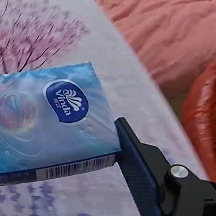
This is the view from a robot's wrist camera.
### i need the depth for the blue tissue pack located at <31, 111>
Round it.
about 10 cm

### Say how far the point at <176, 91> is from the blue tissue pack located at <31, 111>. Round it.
about 63 cm

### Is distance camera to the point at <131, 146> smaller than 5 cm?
no

